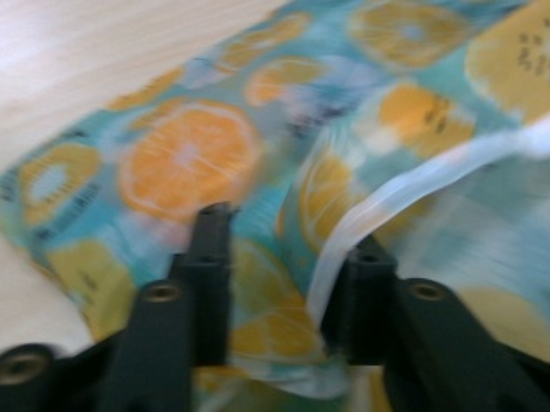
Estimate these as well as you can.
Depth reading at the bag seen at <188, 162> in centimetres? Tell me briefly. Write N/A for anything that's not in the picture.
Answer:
13.8 cm from the camera.
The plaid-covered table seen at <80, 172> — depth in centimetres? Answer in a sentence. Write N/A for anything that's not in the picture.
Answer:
N/A
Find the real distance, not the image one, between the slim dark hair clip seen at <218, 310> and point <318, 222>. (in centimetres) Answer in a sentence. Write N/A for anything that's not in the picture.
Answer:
N/A
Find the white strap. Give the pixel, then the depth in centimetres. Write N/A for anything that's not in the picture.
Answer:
<427, 172>, 8.9 cm
